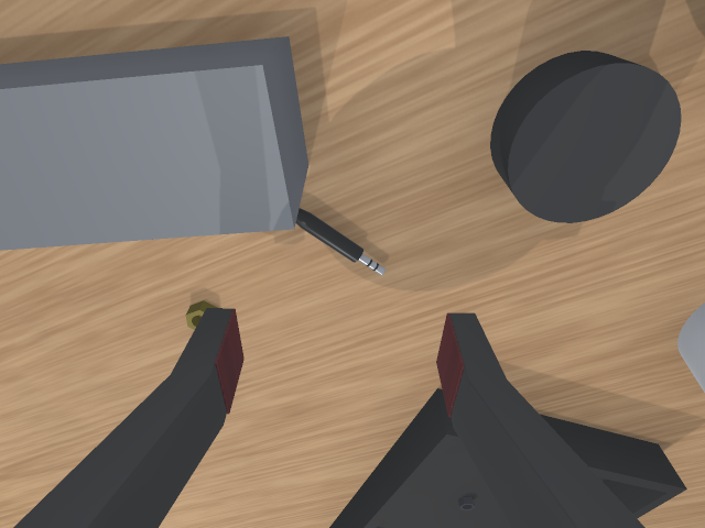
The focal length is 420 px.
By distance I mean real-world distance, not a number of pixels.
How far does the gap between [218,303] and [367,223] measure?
8.0 centimetres

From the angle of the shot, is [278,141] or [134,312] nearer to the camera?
[278,141]

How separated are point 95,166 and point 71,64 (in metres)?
0.038

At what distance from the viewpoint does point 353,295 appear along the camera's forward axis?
189 millimetres

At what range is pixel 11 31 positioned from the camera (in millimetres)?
128

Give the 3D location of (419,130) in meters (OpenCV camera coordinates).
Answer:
(0.023, -0.047, 0.145)

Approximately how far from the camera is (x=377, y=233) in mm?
170

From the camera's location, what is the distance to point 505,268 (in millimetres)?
180

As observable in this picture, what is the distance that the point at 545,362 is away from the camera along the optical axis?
215 mm

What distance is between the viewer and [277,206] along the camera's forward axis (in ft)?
0.365

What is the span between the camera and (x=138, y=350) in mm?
211

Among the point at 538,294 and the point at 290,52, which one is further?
the point at 538,294

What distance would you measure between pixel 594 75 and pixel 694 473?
0.301 meters

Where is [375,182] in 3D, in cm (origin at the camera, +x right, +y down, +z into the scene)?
(0.9, -3.1, 15.7)

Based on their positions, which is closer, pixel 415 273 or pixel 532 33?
pixel 532 33

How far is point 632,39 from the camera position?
0.422ft
